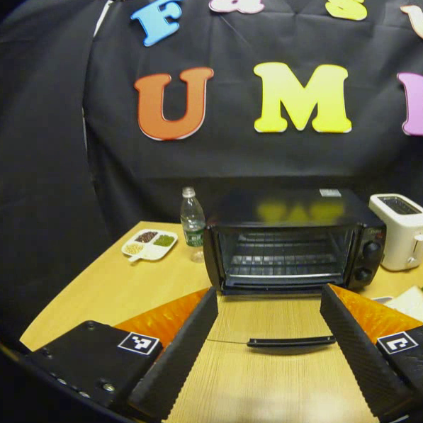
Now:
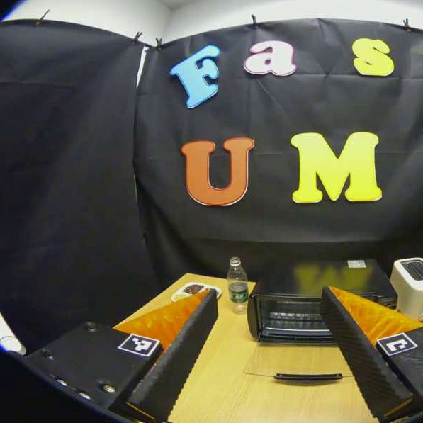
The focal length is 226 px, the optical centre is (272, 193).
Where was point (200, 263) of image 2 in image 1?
[153, 205]
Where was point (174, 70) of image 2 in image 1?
[135, 15]
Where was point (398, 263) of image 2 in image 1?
[375, 197]
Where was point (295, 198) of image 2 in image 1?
[257, 126]
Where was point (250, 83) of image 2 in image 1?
[213, 20]
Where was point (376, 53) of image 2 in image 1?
[350, 1]
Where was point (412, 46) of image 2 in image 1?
[388, 1]
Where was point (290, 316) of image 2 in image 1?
[257, 260]
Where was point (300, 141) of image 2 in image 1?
[264, 70]
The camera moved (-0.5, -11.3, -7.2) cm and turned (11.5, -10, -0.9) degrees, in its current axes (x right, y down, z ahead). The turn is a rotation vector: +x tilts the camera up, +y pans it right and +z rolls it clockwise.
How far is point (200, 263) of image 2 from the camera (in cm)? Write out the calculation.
In image 1: (153, 205)
Lens distortion: too large to triangulate
Depth: about 90.3 cm
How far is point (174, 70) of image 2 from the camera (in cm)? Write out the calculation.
In image 1: (135, 15)
Lens distortion: too large to triangulate
Depth: about 87.2 cm
